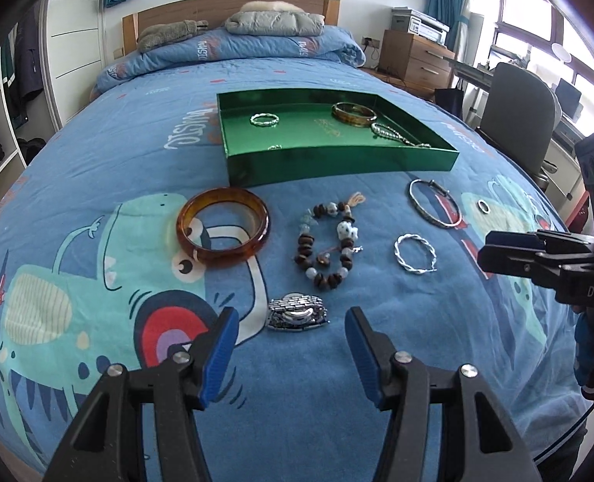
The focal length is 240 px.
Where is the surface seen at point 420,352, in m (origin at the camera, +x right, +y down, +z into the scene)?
(0.084, 0.074, 0.131)

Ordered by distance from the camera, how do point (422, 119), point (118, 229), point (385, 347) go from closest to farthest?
1. point (385, 347)
2. point (118, 229)
3. point (422, 119)

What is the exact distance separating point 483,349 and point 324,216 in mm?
179

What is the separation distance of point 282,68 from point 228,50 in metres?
0.498

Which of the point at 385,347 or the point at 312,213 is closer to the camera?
the point at 385,347

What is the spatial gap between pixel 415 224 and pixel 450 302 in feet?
0.261

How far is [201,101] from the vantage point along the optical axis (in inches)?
15.20

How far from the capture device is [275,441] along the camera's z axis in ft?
0.315

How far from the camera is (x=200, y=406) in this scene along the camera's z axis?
0.197 feet

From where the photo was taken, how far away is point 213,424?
0.098 m

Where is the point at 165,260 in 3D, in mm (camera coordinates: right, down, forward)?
(-100, 14, 160)

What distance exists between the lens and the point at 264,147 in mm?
255

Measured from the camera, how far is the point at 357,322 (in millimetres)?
101

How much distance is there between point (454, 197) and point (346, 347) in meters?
0.229

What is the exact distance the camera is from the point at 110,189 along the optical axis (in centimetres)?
20.4

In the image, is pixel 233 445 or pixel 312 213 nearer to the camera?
pixel 233 445

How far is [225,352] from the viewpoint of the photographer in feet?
0.299

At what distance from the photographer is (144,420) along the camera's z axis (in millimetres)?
89

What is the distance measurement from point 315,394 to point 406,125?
405 mm

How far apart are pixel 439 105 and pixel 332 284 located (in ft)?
6.598

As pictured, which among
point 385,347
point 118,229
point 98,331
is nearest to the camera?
point 385,347

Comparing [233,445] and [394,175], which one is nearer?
[233,445]

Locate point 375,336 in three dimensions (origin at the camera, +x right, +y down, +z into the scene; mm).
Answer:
(33, 40, 89)
